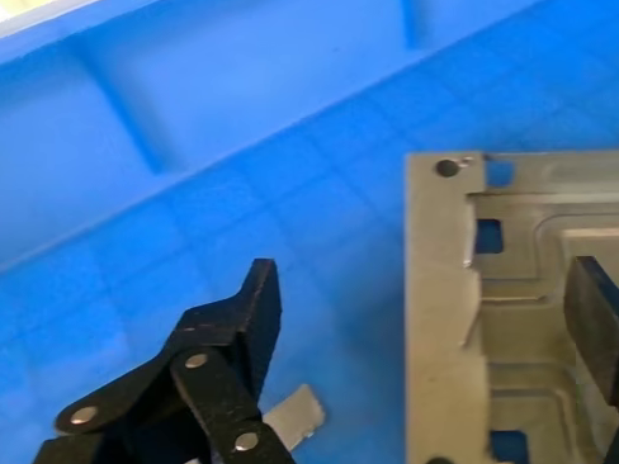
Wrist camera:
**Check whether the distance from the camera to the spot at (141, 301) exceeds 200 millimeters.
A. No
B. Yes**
B

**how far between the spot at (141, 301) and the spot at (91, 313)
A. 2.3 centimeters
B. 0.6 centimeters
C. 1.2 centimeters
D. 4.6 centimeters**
A

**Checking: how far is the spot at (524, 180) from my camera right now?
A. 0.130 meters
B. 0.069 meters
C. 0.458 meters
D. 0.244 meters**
D

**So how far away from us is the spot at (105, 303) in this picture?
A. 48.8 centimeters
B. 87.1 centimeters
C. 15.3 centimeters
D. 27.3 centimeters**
D

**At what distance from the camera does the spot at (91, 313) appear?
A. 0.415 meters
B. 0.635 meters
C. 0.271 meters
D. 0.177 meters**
C

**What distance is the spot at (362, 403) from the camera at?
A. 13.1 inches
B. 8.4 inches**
B

